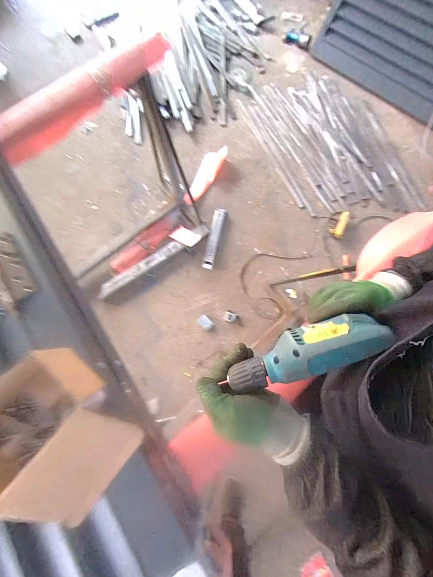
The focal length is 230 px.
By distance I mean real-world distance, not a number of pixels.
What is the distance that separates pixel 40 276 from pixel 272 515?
1.543 metres

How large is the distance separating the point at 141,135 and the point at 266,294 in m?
1.549

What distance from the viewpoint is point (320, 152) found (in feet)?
6.217

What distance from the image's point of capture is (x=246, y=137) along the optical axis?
1.849 meters

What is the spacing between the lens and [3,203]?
50.5 centimetres

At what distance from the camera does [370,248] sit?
0.692 metres

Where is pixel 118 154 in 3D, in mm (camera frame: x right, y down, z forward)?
(-746, -1027, 1767)

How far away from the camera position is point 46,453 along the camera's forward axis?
1.054 ft

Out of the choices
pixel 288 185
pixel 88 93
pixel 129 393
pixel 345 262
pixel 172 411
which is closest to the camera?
pixel 129 393

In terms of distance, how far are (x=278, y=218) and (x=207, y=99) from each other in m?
1.308

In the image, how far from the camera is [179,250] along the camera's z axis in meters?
1.471

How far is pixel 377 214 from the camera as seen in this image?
1.658 meters

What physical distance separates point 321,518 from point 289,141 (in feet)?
7.528

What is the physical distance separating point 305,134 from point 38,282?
2.377 m

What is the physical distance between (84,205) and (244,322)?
54.92 inches

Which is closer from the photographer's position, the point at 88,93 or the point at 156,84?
the point at 88,93

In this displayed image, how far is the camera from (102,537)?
38.3 cm

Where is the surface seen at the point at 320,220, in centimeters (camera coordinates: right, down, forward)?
(73.1, -48.0, 162.4)

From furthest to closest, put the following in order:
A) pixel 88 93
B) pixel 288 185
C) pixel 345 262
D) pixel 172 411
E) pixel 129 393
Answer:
pixel 288 185 → pixel 345 262 → pixel 172 411 → pixel 88 93 → pixel 129 393

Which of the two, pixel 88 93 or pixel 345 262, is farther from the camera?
pixel 345 262

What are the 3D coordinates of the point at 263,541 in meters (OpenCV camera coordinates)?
(0.230, 1.236, 1.130)

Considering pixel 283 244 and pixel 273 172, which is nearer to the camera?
pixel 283 244

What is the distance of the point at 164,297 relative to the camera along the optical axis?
56.79 inches
